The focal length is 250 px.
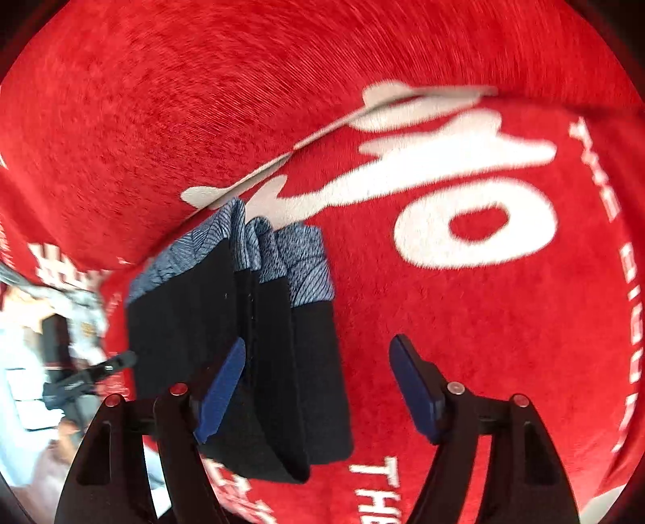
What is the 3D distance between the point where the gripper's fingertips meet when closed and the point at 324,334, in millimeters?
27

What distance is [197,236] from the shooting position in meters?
0.167

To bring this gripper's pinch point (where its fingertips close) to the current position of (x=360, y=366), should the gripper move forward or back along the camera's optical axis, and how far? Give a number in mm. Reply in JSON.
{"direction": "forward", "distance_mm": 38}

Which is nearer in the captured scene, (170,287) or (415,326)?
(415,326)

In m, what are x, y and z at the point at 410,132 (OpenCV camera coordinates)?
(0.079, -0.119, 0.171)

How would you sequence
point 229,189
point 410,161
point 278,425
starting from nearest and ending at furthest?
point 278,425 → point 410,161 → point 229,189

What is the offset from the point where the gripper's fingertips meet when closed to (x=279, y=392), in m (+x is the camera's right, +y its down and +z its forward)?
(-0.023, 0.034, 0.008)

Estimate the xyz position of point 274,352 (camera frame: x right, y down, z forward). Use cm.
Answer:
(-2.5, 4.7, 14.4)

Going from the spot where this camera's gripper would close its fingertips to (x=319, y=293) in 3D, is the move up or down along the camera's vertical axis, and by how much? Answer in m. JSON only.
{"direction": "up", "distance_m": 0.025}

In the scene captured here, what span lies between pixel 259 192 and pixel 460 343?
0.225 m

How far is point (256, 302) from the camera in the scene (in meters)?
0.153

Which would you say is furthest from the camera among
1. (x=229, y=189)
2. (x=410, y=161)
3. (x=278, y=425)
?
(x=229, y=189)

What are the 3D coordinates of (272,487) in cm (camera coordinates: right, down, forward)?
(-4.7, 22.9, 19.3)

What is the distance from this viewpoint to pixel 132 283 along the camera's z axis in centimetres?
23.5

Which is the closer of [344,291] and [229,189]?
[344,291]

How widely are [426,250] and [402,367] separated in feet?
0.306

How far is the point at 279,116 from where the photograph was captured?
0.162 metres

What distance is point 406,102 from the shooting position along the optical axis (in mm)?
175

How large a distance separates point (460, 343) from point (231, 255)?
0.157 metres

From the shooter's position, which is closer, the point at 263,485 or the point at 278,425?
the point at 278,425

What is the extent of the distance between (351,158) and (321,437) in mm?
213

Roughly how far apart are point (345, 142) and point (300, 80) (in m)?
0.079

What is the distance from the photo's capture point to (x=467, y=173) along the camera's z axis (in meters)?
0.146

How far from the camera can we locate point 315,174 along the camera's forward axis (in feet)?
0.686

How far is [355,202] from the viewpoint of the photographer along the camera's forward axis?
0.616 ft

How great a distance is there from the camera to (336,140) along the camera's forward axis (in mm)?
204

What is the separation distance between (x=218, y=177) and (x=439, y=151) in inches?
7.87
